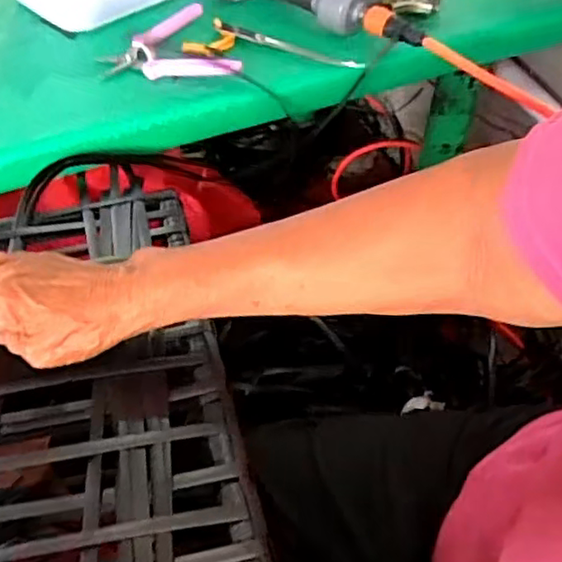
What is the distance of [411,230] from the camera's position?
0.36 meters

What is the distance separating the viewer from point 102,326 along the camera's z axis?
37.6 centimetres

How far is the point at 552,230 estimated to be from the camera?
270 millimetres

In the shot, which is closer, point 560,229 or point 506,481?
point 560,229

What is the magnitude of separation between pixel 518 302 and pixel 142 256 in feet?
0.71

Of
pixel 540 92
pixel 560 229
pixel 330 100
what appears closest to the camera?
pixel 560 229

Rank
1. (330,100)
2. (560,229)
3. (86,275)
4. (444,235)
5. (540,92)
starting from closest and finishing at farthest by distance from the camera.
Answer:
1. (560,229)
2. (444,235)
3. (86,275)
4. (330,100)
5. (540,92)

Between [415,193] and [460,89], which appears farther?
[460,89]

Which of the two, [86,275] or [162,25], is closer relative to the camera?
[86,275]

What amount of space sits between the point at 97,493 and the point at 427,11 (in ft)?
1.98

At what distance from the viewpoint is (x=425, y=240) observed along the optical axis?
1.156ft

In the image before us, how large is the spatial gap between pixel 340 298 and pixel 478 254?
7.8 centimetres

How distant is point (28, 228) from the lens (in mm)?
507

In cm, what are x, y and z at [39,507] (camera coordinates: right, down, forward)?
(-13.0, 12.2, 33.7)

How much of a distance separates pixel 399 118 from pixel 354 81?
62.8 cm

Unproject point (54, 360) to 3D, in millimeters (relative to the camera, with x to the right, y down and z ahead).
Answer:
(-139, 49, 383)

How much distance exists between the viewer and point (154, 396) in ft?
1.26

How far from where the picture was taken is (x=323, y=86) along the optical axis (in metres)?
0.65

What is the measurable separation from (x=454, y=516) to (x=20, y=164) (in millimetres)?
462

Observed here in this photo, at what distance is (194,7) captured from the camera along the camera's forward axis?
720 mm

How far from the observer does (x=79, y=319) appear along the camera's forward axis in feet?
1.22

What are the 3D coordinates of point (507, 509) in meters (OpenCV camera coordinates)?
(0.124, 0.126, 0.367)

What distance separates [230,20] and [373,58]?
0.575 ft
